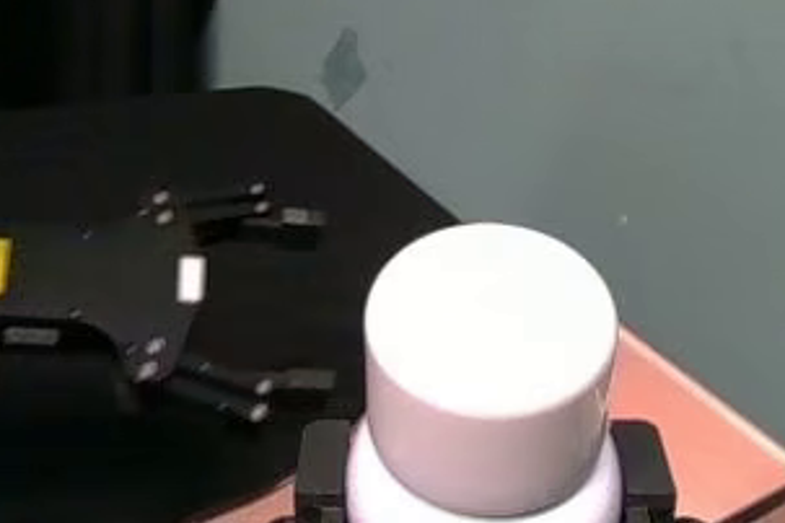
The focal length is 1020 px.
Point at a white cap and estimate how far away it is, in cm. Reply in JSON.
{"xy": [488, 317], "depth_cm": 13.3}
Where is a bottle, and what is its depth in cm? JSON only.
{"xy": [483, 464], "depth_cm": 12.7}
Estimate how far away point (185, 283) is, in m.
0.39
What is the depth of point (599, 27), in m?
0.62
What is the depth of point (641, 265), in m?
0.62
